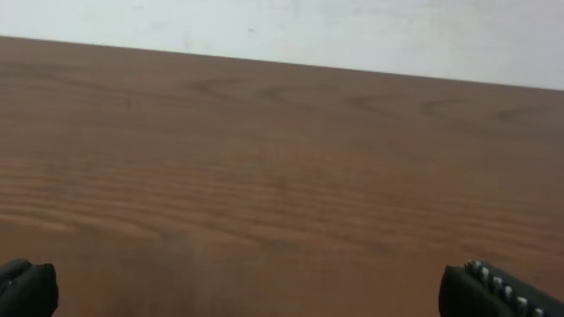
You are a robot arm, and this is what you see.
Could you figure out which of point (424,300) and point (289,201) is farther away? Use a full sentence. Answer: Checking point (424,300) against point (289,201), the farther from the camera turns out to be point (289,201).
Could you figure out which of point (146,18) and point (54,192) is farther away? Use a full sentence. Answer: Checking point (146,18) against point (54,192), the farther from the camera turns out to be point (146,18).
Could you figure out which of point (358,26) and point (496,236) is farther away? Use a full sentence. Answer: Checking point (358,26) against point (496,236), the farther from the camera turns out to be point (358,26).
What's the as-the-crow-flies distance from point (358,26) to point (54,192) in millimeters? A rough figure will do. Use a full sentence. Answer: The estimated distance from point (54,192) to point (358,26) is 434 mm.
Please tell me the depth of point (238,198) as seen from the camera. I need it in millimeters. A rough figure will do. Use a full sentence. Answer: The depth at point (238,198) is 362 mm.
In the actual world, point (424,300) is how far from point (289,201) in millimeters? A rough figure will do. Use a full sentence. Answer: distance from point (424,300) to point (289,201) is roughly 129 mm
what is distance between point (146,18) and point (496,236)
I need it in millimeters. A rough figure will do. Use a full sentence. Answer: As the crow flies, point (146,18) to point (496,236) is 473 mm.
